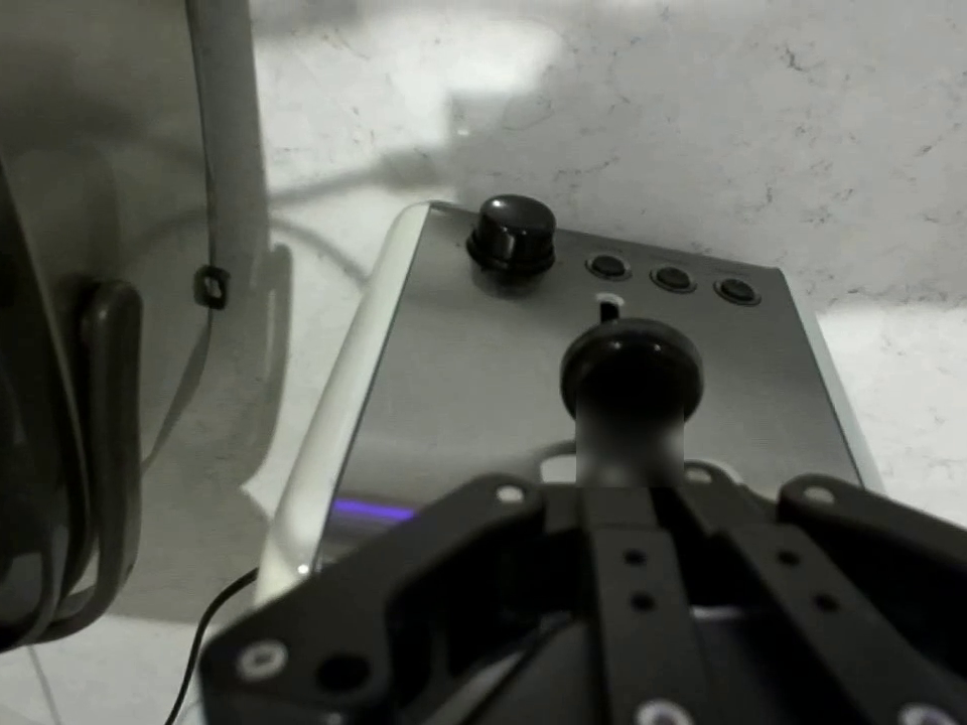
From where the picture was taken, the black dial is about nine inches away.
The real width of the black dial is roughly one inch.
